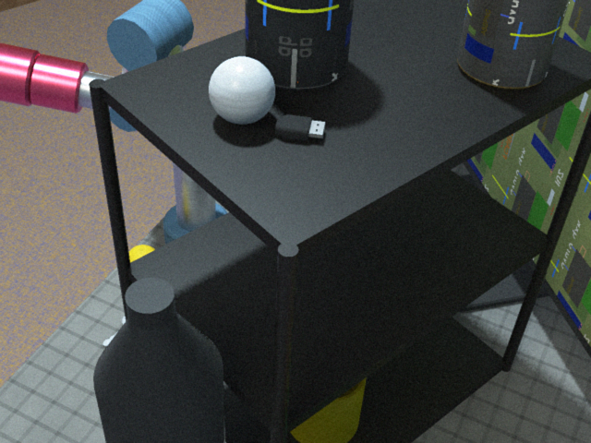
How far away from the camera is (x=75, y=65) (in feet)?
3.349

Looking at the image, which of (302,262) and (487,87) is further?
(302,262)

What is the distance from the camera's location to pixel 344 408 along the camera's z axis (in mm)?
719

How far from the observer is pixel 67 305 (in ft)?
6.899

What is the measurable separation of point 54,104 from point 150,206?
1384mm

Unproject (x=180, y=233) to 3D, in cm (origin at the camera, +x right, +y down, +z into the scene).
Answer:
(-13.4, 1.5, 93.3)

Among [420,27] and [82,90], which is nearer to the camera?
[420,27]

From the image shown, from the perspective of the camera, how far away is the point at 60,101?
1018 millimetres

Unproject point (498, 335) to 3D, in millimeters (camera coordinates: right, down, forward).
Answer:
(224, 126, 887)

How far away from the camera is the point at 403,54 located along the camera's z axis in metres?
0.598

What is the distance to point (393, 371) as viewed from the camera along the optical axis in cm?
83.1

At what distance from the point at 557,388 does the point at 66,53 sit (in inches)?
101.35

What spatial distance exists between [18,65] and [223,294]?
0.515m

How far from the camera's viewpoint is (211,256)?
688 millimetres

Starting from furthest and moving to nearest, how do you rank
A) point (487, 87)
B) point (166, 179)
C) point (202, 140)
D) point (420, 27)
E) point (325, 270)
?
point (166, 179)
point (325, 270)
point (420, 27)
point (487, 87)
point (202, 140)

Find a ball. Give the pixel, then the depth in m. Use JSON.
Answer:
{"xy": [241, 90], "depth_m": 0.494}

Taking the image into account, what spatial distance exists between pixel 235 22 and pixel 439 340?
257.0cm

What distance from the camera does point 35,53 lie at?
3.340 feet
